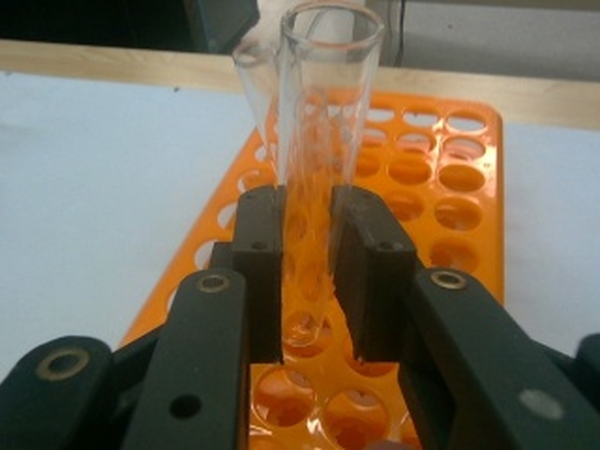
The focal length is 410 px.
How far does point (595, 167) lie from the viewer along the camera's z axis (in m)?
0.257

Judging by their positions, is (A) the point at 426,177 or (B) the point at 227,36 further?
(B) the point at 227,36

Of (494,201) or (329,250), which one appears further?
(494,201)

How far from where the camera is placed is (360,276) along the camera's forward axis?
0.081 metres

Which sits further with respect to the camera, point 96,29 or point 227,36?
point 227,36

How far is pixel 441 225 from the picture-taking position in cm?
16.8

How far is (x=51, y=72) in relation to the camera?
43.4cm

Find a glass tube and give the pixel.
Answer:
[321, 120]

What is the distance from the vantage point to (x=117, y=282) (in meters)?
0.218

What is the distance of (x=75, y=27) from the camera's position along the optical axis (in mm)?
1207

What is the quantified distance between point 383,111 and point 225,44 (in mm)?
1659

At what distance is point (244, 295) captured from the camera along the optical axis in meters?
0.069

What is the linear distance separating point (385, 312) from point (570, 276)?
0.171 metres

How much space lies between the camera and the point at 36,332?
0.199 metres

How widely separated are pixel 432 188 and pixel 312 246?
4.42 inches

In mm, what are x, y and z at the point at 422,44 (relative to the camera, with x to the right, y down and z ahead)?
(530, -786, 1794)

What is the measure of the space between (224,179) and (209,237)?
1.47 inches

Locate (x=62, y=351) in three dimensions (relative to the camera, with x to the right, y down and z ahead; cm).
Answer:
(-3.5, 1.8, 5.7)
